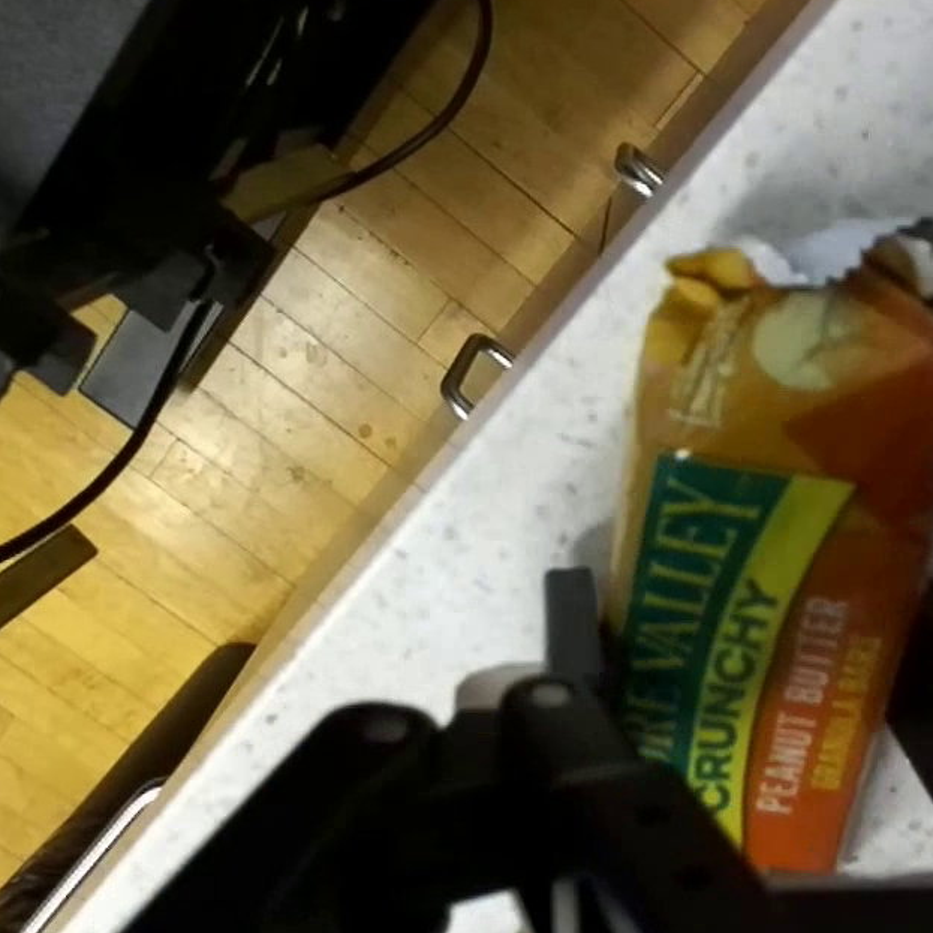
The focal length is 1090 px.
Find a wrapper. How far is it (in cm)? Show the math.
Pixel: (815, 336)
Opposite edges: (628, 481), (926, 569)
Size in pixels = sqrt((926 - 628)^2 + (569 - 481)^2) = 311 px
Real size: about 4.0 cm
Depth = focal length * real size / size in pixels = 1090 * 4.0 / 311 = 14.0 cm
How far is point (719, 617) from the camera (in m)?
0.142
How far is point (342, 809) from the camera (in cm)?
10.5
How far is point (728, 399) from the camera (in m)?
0.133
